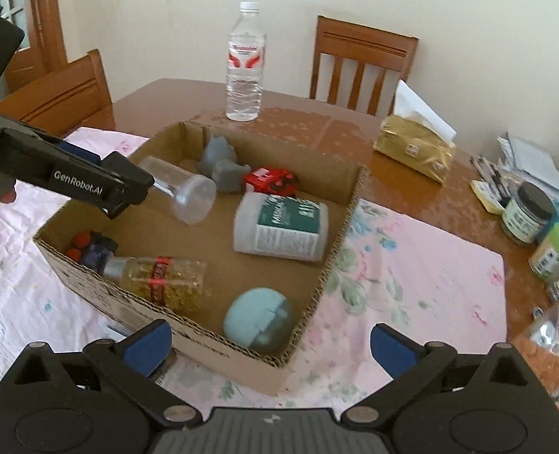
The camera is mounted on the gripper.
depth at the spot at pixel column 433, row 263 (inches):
13.1
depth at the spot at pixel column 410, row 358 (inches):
3.6
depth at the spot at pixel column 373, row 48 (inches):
38.5
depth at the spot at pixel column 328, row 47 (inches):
40.7
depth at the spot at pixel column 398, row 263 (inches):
12.9
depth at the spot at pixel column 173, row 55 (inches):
52.0
